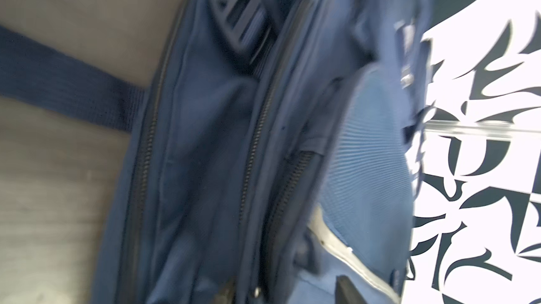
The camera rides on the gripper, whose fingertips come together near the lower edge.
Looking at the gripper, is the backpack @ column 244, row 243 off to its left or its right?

For the backpack @ column 244, row 243, it's left.

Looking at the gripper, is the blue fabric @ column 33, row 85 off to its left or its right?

For the blue fabric @ column 33, row 85, it's left.

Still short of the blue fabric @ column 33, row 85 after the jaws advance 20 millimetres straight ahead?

yep

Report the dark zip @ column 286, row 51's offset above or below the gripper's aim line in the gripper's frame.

Move 90 millimetres up.

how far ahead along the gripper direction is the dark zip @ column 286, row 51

That'd be 39 millimetres.

